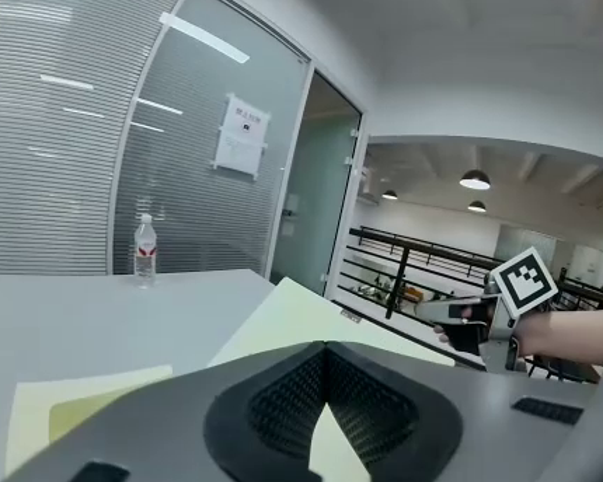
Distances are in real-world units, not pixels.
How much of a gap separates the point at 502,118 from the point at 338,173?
1716 millimetres

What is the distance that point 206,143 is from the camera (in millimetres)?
1128

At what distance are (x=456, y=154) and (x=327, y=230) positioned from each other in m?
2.590

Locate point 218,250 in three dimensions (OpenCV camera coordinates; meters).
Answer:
(-0.543, 0.059, 1.353)

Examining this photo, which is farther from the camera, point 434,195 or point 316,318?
point 434,195

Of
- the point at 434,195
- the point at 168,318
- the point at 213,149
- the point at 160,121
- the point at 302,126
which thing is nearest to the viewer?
the point at 168,318

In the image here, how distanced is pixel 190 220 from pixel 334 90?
5.561 feet

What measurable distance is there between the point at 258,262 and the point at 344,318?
1351 millimetres

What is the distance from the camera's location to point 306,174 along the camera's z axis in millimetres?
1867

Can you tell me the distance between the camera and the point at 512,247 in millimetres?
3311

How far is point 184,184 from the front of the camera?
3.641 feet

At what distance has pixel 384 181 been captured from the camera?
3943 mm

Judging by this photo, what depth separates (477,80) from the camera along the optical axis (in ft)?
4.545

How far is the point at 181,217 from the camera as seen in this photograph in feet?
3.757

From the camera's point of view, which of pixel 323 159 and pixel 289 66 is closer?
pixel 289 66

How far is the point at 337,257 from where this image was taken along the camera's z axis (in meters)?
2.326

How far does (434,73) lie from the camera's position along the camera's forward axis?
1.680m

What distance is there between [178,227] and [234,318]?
83.4 centimetres

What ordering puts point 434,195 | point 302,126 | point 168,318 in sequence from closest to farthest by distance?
1. point 168,318
2. point 302,126
3. point 434,195

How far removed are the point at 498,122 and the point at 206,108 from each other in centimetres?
236.8

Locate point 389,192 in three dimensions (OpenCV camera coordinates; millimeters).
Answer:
(1756, -986, 3987)

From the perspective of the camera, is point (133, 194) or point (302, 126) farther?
point (302, 126)

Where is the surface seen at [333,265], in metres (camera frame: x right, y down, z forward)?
(0.350, 0.277, 2.346)
